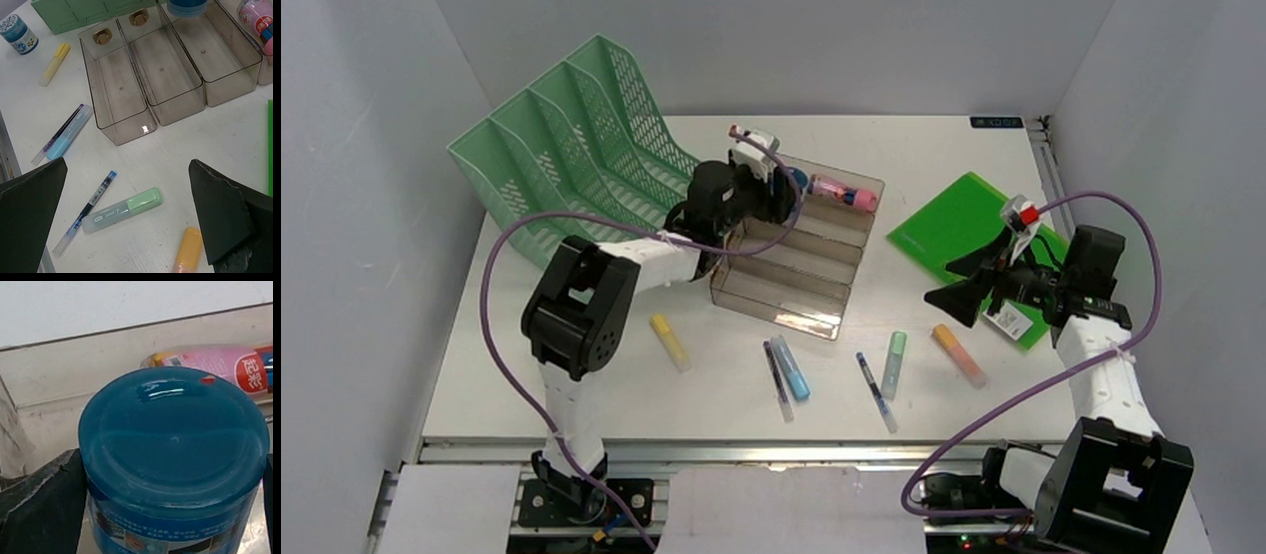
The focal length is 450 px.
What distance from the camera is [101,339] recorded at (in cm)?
26.9

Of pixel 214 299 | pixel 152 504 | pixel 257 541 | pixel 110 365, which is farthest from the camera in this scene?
pixel 214 299

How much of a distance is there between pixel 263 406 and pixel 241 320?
5.8cm

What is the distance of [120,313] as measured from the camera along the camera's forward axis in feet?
1.136

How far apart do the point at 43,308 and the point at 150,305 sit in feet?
0.266

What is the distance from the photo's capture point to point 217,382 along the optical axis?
154mm

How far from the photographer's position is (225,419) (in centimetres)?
14.3

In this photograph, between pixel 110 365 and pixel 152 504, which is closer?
pixel 152 504

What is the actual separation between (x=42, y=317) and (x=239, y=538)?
0.247m

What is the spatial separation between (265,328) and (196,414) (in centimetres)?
16.9

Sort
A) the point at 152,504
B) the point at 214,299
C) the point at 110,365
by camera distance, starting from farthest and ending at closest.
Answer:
1. the point at 214,299
2. the point at 110,365
3. the point at 152,504

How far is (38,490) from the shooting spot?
11.1 cm

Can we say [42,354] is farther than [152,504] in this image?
Yes

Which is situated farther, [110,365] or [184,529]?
[110,365]

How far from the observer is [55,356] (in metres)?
0.273

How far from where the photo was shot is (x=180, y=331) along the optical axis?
27.4 cm

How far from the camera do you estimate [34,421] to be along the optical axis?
0.298 m

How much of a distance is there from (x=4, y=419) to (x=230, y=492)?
0.162 m

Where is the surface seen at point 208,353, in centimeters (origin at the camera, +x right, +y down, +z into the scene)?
(4.5, -4.0, 27.3)

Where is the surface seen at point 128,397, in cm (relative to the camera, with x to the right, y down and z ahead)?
(-0.2, -0.7, 15.0)

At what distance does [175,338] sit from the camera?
0.908 feet

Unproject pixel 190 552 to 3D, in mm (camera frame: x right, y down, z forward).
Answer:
(17, 42, 138)

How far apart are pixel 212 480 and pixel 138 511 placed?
23 millimetres
